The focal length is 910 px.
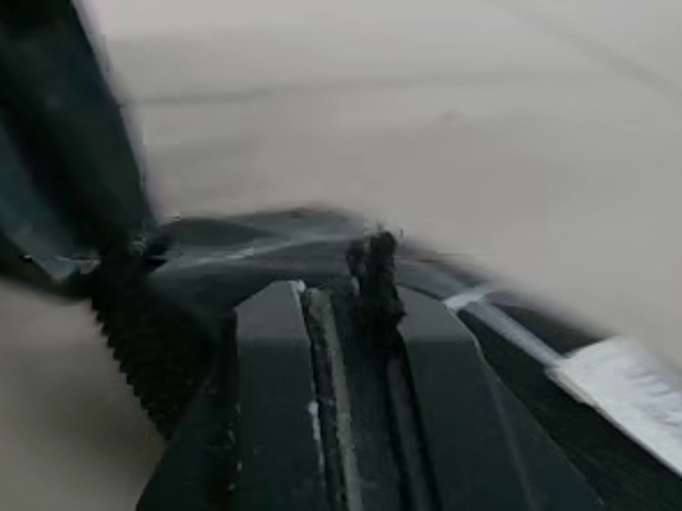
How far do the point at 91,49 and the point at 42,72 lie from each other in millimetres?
11

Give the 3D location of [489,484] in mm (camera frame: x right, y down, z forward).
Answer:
(10, 16, 65)

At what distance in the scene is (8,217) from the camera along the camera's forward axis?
0.378 ft

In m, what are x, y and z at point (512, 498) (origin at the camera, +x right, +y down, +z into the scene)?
(0.011, 0.016, 0.064)

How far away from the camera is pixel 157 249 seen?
130 mm

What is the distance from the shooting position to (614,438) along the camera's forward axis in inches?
4.07

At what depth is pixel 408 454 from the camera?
0.067 m

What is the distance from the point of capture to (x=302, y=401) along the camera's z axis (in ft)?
0.231

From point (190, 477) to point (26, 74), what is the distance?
76 millimetres

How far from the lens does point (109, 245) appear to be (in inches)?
4.94

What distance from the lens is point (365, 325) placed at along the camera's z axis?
0.083 m

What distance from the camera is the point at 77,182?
125 millimetres

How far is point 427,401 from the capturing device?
70 mm

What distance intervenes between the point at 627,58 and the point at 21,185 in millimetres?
306

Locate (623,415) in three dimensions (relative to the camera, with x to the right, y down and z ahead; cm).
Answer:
(3.0, 1.7, 10.1)
